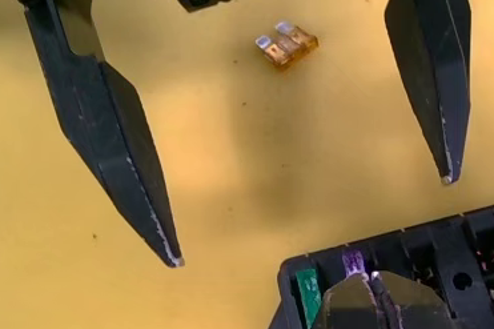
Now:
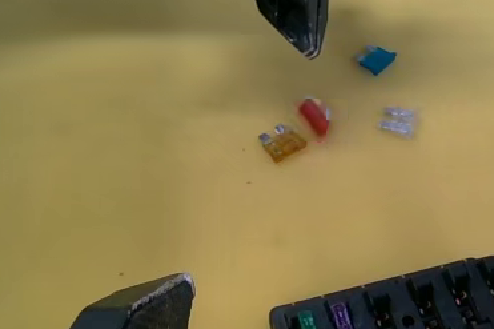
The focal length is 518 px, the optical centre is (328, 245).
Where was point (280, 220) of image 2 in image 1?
[293, 147]
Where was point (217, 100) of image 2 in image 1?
hidden
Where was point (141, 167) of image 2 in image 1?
hidden
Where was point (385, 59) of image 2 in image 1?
out of view
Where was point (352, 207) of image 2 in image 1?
[389, 122]
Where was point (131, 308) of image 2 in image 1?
on the gripper
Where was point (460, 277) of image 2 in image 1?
out of view
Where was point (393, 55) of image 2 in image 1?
out of view
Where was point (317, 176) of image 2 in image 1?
[342, 84]
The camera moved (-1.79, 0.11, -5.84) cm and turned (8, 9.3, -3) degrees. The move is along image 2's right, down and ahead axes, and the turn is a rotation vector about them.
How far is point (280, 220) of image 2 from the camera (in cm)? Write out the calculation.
In image 1: (293, 147)
Lens distortion: small
With the camera's turn undone = (293, 147) rotated by (-8, -9.3, 3) degrees = (211, 215)
Disparity in x = 211 - 280 = -69 px
Pixels from centre = 211 - 328 = -117 px
Depth = (focal length * move right - pixels from centre * move ahead) / disparity = (518 * (-1.79) - (-117) * (-5.84)) / (-69) = (-927.22 - 683.28) / (-69) = -1610.5 / (-69) = 23.3 cm
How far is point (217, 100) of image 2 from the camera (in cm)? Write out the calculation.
In image 1: hidden, so can't triangulate
Depth: about 26.1 cm
